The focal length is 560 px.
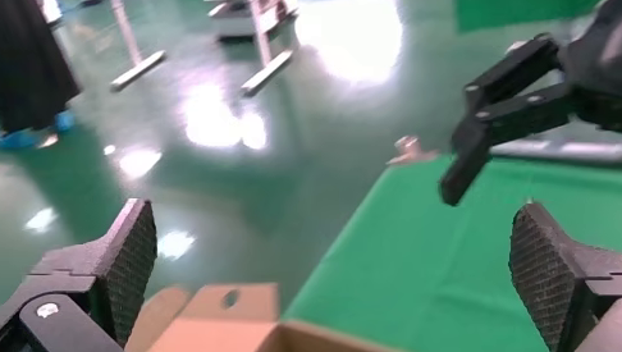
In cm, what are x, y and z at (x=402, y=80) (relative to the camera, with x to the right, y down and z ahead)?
(46.5, -48.8, 286.7)

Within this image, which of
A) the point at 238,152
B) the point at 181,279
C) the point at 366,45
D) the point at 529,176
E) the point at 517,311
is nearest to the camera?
the point at 517,311

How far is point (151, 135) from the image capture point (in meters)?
2.832

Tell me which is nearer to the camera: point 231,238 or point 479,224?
point 479,224

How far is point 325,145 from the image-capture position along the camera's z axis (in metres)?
2.465

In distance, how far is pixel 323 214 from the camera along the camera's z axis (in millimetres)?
2079

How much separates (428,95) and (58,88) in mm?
1854

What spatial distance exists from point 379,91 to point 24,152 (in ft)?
6.152

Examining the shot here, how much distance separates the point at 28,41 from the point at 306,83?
137.3 cm

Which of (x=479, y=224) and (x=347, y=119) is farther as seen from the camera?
(x=347, y=119)

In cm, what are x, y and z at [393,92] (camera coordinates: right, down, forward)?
(40.5, -40.8, 276.3)

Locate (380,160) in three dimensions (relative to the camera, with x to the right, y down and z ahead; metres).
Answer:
(0.285, -0.062, 2.296)

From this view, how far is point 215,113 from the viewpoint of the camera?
2.910 m

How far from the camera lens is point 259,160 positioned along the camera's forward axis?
8.035ft

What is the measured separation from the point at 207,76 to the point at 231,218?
1.445 meters

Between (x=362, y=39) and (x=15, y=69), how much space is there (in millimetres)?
1916

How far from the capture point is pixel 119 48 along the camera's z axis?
404.8 cm

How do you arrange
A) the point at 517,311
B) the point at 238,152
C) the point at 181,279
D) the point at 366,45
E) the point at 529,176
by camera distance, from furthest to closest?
the point at 366,45 → the point at 238,152 → the point at 181,279 → the point at 529,176 → the point at 517,311

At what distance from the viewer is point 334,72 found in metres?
3.082

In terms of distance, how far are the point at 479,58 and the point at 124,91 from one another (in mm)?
2049

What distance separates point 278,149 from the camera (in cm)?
250.3

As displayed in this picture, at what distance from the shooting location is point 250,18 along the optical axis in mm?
3736

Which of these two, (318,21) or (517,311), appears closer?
(517,311)
